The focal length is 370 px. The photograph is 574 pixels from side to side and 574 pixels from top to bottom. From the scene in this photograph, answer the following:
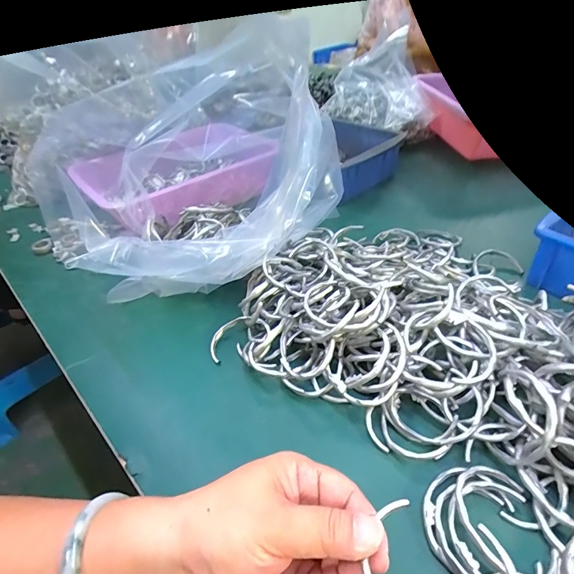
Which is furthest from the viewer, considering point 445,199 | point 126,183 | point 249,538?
point 445,199

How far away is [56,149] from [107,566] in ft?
1.919

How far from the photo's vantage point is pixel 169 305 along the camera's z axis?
1.454 feet

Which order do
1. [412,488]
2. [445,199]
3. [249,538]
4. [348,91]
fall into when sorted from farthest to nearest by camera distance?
[348,91], [445,199], [412,488], [249,538]

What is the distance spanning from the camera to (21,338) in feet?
4.273

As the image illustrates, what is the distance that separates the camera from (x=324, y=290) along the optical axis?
1.144 ft

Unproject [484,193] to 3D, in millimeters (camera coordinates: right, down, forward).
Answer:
(324, -154, 611)

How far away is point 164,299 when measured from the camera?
452mm

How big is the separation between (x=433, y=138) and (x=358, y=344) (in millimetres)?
621

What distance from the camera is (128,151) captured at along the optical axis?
0.427 metres

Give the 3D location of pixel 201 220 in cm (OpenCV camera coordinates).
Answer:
(-10.2, -7.9, 44.5)

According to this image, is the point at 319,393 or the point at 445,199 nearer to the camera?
the point at 319,393

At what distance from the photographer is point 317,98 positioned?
3.455 ft

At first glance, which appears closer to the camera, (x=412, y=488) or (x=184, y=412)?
(x=412, y=488)

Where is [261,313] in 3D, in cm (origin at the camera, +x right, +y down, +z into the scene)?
(-2.5, 2.7, 37.6)

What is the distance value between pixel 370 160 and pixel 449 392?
1.377 ft

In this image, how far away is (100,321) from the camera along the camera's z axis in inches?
16.97

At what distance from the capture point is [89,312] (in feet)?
1.458

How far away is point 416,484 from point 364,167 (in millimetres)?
468

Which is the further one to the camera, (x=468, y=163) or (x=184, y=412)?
(x=468, y=163)

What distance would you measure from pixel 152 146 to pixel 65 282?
0.215 metres

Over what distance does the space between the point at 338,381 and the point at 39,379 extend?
1092mm

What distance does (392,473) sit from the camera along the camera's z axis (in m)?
0.276
